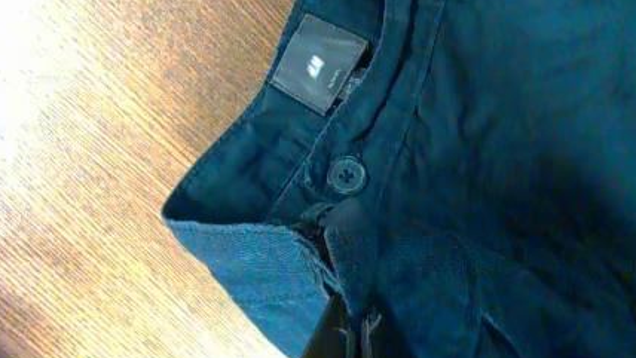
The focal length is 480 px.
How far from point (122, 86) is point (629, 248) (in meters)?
0.27

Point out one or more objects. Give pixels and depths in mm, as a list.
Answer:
- grey label [320,64]: 219 mm
- button [349,174]: 226 mm

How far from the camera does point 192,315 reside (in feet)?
0.81

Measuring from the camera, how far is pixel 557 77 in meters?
0.23

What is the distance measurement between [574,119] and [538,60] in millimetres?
35

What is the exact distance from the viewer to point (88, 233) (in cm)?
23.9

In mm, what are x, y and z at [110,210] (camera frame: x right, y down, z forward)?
(-96, 14, 237)

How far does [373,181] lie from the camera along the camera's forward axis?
0.751ft

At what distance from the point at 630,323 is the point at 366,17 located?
0.21 metres

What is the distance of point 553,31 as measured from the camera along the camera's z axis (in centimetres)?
22.1

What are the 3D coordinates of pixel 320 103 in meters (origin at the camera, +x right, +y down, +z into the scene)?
(0.002, -0.035, 0.221)

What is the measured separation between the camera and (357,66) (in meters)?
0.22

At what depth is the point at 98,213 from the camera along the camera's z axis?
0.24 m

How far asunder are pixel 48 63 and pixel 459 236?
20.9 cm

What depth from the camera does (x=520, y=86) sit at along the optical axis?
0.23 m
